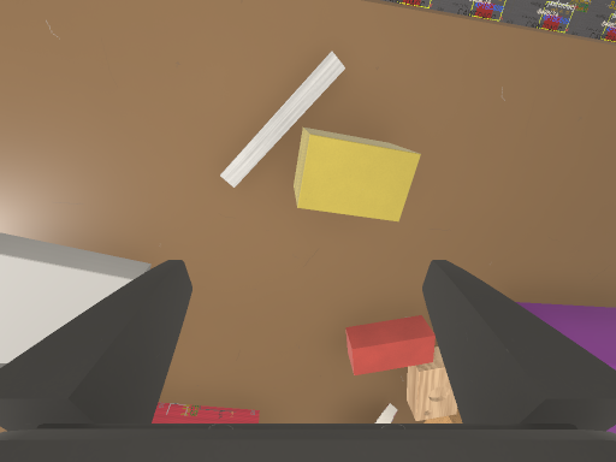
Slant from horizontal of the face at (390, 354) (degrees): 0
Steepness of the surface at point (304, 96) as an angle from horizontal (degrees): 0
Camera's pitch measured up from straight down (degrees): 25
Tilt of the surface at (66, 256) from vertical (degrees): 0
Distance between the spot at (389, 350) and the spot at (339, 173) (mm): 151
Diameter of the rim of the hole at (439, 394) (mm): 19
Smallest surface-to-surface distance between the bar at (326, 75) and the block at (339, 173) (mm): 5
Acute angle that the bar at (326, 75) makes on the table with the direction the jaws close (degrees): 45
